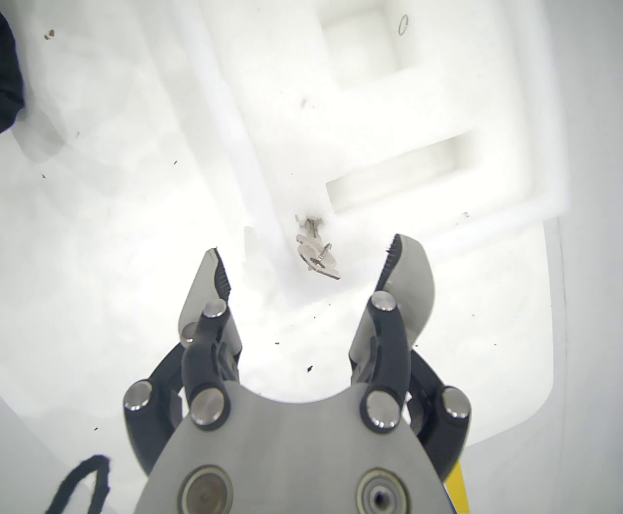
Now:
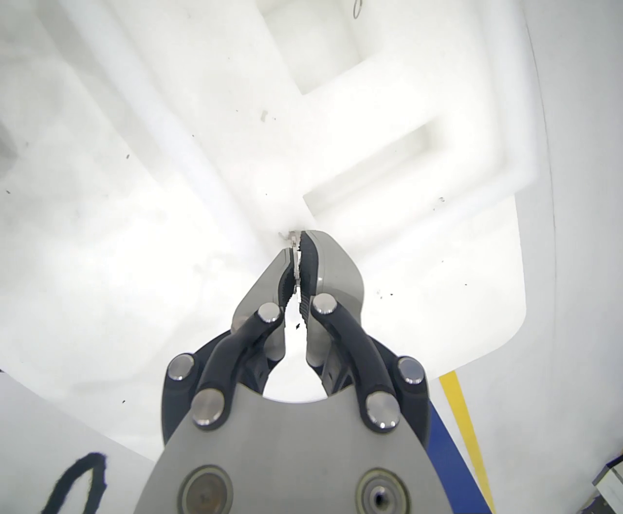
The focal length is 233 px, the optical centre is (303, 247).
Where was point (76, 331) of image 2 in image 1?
[68, 339]
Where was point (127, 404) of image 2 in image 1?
[101, 436]
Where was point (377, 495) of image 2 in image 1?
on the gripper
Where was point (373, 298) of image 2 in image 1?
hidden
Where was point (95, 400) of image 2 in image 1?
[66, 424]
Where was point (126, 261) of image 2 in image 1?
[147, 268]
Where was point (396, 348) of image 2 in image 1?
hidden
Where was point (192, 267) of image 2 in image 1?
hidden
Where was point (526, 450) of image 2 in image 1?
out of view
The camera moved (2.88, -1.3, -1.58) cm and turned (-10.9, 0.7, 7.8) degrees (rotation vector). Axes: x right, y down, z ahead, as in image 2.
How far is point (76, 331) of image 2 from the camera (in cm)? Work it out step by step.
Match in image 1: (68, 339)
Lens distortion: too large to triangulate
Depth by eye ≈ 23.3 cm
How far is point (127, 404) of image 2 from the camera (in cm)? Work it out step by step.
Match in image 1: (101, 436)
Lens distortion: too large to triangulate
Depth by eye ≈ 29.1 cm
